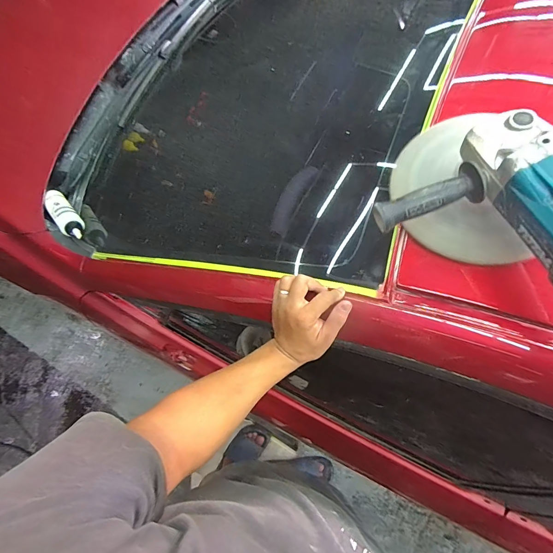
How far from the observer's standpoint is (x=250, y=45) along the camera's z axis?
868 millimetres

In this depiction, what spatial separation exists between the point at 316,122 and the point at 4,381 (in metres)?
2.363

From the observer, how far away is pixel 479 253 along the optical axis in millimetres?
466

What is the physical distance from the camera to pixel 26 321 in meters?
2.086

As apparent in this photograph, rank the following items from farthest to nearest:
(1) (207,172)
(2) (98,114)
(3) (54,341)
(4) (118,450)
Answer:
(3) (54,341), (2) (98,114), (1) (207,172), (4) (118,450)

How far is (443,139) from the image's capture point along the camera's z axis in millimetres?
498

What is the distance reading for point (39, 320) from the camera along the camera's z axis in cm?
204.4

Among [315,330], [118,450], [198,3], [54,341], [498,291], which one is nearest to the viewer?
[118,450]

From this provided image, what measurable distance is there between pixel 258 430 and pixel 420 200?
1.174 metres

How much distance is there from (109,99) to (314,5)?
0.662m

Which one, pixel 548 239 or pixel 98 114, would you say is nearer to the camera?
pixel 548 239

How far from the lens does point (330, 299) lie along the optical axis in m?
0.473

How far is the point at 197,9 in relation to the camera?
1.126 m

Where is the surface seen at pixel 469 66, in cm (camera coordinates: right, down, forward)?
(71.9, -78.2, 124.0)

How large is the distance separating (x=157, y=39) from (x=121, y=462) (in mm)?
1264

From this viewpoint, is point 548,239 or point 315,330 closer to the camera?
point 548,239

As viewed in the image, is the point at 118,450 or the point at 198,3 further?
the point at 198,3

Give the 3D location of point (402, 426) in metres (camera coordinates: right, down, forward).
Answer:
(0.793, 0.944, 2.105)

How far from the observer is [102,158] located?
996mm

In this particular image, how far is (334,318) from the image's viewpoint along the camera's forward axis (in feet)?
1.556

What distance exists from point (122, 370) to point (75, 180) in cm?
135.2

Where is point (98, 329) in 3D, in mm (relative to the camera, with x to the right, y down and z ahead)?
(-1069, 317, 2001)

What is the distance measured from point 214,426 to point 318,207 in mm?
637
